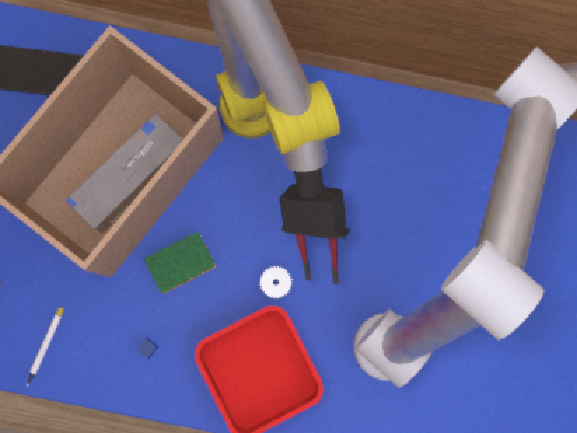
The z-distance from the camera to the phone located at x=30, y=69 is 4.9 ft.
The pen located at x=45, y=344 has a depth from the camera of 4.8 ft.
From the lens, the point at x=198, y=393 is about 4.8 ft away.
Seen from the camera, the point at x=65, y=180 lies at a depth of 4.9 ft.
The bin located at x=258, y=372 sits 4.8 ft from the camera.
